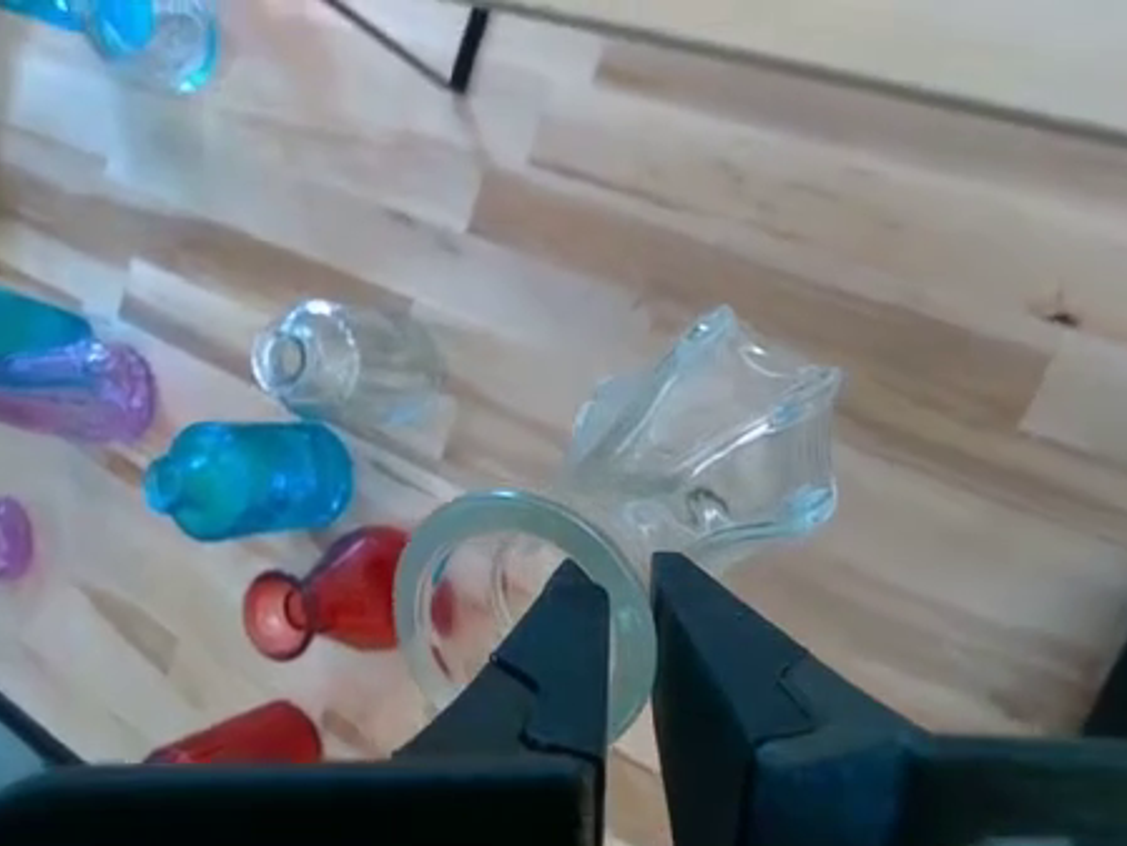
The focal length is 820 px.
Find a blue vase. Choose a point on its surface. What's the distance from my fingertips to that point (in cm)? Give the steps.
Where the fingertips would meet: at (628, 590), depth ≈ 10.9 cm
Blue vase: at (249, 478), depth ≈ 41.8 cm
Forward = object depth − fingertip depth = 41.8 − 10.9 = 30.9 cm
Right of the fingertips ≈ -16.5 cm
Down from the fingertips ≈ -0.5 cm
Distance = √(forward² + right² + down²) = √(30.9² + (-16.5)² + (-0.5)²) = 35.0 cm
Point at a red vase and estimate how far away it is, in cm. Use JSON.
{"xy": [272, 736], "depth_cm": 47.8}
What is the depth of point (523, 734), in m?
0.061
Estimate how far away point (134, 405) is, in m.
0.543
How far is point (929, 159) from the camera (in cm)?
35.2
